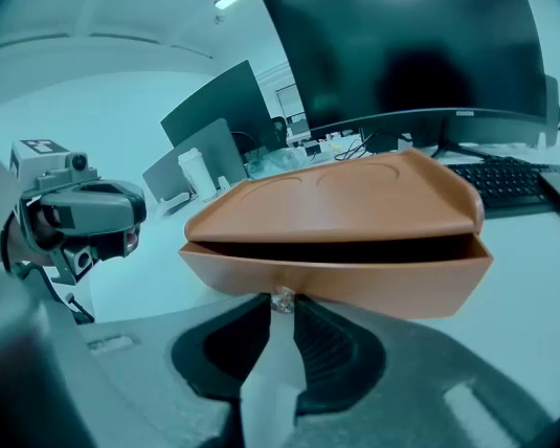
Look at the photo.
pixel of the lid = 346,199
pixel 192,77 camera depth = 193.5 cm.
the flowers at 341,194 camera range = Not in this picture.
pixel 198,81 vs pixel 287,345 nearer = Pixel 287,345.
